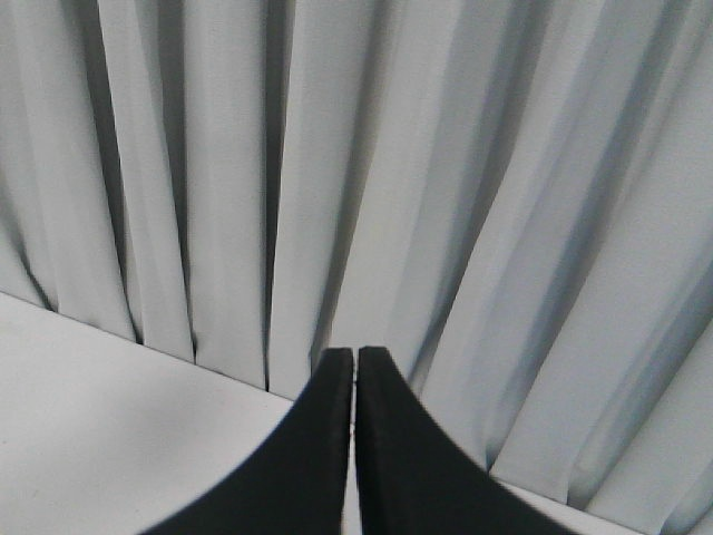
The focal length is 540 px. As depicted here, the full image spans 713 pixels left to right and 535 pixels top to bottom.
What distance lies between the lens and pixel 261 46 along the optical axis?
505 mm

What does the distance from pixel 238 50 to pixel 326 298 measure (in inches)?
11.72

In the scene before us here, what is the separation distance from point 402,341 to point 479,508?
1.907 ft

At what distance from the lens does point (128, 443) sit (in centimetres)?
68.4

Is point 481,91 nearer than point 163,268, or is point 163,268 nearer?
point 481,91

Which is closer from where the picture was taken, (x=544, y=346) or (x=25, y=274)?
(x=544, y=346)

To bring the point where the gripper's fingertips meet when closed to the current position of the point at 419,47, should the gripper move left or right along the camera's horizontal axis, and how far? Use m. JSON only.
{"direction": "right", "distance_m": 0.047}

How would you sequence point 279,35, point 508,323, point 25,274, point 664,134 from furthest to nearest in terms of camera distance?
point 25,274, point 508,323, point 279,35, point 664,134

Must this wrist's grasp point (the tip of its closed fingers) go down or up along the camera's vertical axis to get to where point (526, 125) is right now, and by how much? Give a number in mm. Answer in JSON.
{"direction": "up", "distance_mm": 141}

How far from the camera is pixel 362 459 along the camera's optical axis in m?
0.098

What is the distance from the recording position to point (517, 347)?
1.968ft

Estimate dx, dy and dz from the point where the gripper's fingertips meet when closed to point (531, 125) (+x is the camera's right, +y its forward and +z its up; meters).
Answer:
(0.142, 0.338, 0.140)

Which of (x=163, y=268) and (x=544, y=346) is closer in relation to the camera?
(x=544, y=346)

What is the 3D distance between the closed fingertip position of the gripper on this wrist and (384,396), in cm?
2.7

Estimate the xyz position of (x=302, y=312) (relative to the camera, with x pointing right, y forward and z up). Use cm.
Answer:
(-7.0, 65.7, -6.9)

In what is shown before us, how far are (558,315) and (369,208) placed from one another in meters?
0.228

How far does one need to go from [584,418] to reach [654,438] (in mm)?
71

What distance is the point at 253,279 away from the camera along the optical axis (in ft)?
2.173

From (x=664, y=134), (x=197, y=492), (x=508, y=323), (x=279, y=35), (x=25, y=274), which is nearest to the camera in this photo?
(x=664, y=134)

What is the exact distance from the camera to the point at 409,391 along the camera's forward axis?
95 millimetres

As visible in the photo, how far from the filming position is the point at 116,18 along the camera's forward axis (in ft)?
1.713

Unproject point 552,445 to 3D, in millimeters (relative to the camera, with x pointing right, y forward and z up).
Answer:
(223, 641, -221)

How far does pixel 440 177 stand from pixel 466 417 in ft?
1.057

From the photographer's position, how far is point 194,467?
0.669 metres

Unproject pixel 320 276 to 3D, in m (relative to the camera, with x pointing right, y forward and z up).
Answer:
(-0.047, 0.629, -0.024)

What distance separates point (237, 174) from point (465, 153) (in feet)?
0.787

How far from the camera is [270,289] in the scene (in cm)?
68.9
